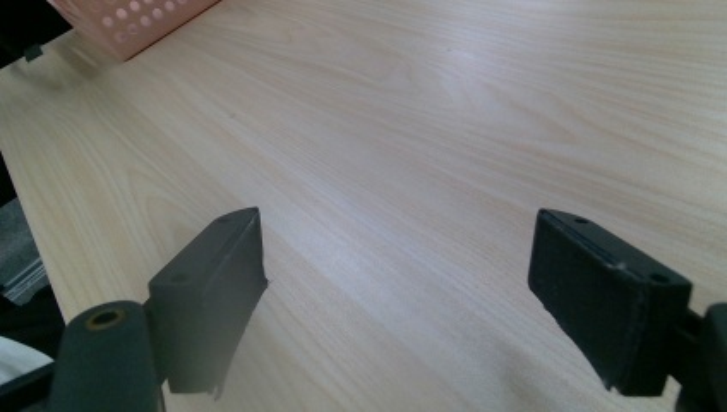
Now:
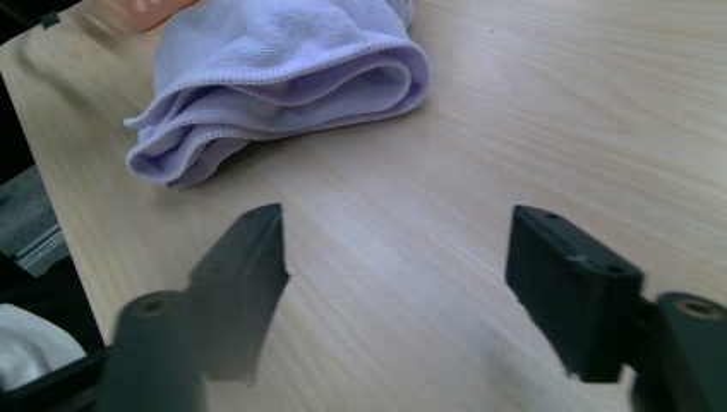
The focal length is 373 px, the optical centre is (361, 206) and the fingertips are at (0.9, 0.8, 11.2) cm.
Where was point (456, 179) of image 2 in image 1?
[414, 192]
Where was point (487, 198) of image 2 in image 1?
[442, 209]
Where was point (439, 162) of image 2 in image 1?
[398, 176]
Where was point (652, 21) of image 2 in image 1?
[590, 37]
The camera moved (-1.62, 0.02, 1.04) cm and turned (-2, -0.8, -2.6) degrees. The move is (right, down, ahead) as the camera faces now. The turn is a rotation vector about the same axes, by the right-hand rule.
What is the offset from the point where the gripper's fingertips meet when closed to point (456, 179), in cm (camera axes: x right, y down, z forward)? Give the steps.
Same point in image 1: (414, 192)
Lens distortion: small
With the camera's turn undone = (414, 192) rotated by (2, 0.8, 2.6) degrees = (420, 181)
Parallax in x = 420 - 456 = -36 px
Pixels from centre = 420 - 361 = 59 px
Depth = (focal length * move right - pixels from centre * move ahead) / parallax = (373 * (-1.62) - 59 * 1.04) / (-36) = (-604.26 - 61.36) / (-36) = -665.62 / (-36) = 18.5 cm
Right of the camera = (x - centre x) * depth / focal length = (456 - 361) * 18.5 / 373 = 4.7 cm
Down from the camera = (y - centre y) * depth / focal length = (179 - 206) * 18.5 / 373 = -1.3 cm
From the fingertips = (right, down, depth) - fingertips = (4.7, -1.3, 18.5) - (0.9, 0.8, 11.2) = (3.8, -2.1, 7.3) cm
Would the fingertips close on that exact spot? no
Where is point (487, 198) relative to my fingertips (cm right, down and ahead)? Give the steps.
Same point in image 1: (442, 209)
Lens distortion: small
With the camera's turn undone = (442, 209) rotated by (2, 0.8, 2.6) degrees = (448, 200)
Parallax in x = 448 - 487 = -39 px
Pixels from centre = 448 - 361 = 87 px
Depth = (focal length * move right - pixels from centre * move ahead) / parallax = (373 * (-1.62) - 87 * 1.04) / (-39) = (-604.26 - 90.48) / (-39) = -694.74 / (-39) = 17.8 cm
Right of the camera = (x - centre x) * depth / focal length = (487 - 361) * 17.8 / 373 = 6.0 cm
Down from the camera = (y - centre y) * depth / focal length = (198 - 206) * 17.8 / 373 = -0.4 cm
From the fingertips = (right, down, depth) - fingertips = (6.0, -0.4, 17.8) - (0.9, 0.8, 11.2) = (5.1, -1.2, 6.6) cm
Would the fingertips close on that exact spot? no
